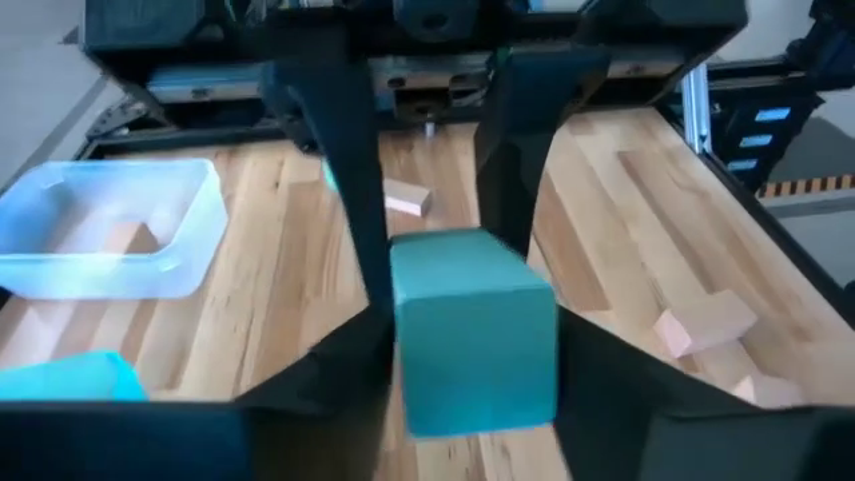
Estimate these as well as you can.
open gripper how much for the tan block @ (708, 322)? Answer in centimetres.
It measures about 3.5 centimetres.
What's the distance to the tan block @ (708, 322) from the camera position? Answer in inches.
13.1 inches or so.
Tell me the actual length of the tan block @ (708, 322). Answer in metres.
About 0.077 metres.
